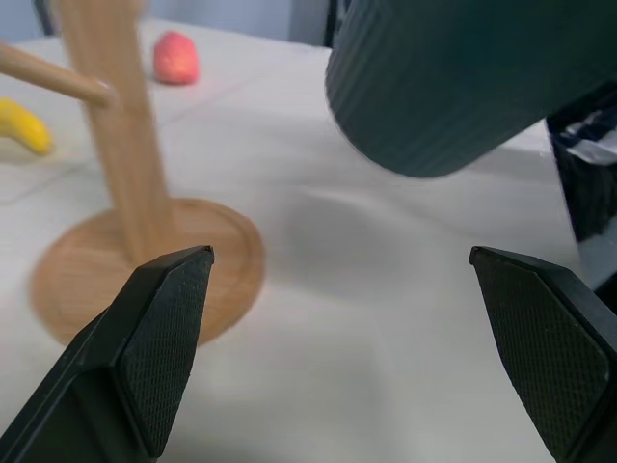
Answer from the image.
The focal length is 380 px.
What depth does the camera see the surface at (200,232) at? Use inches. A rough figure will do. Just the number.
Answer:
10
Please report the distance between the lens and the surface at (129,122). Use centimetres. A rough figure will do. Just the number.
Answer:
17
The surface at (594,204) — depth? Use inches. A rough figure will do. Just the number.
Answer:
36
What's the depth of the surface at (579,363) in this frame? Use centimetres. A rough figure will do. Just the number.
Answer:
6
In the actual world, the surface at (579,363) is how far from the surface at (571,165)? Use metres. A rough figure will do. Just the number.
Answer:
1.07
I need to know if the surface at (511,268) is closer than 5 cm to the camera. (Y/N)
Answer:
N
